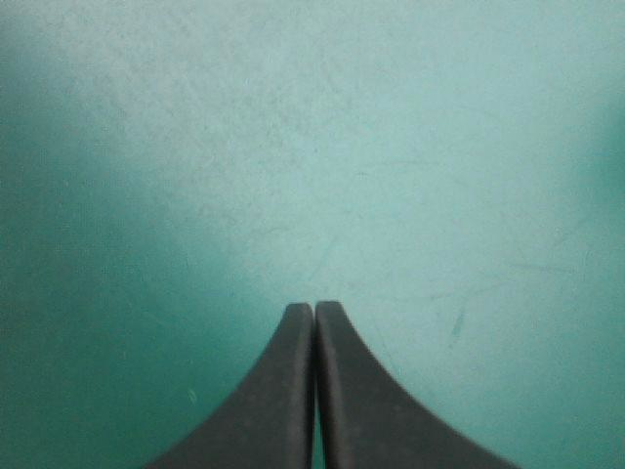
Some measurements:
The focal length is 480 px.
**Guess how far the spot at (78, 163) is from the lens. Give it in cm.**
30.2cm

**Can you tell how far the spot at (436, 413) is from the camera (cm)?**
24.8cm

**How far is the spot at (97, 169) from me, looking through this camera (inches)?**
11.8in

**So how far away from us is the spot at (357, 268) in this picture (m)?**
0.271m

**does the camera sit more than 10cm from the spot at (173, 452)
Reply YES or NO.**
NO

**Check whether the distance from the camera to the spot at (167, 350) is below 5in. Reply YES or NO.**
NO

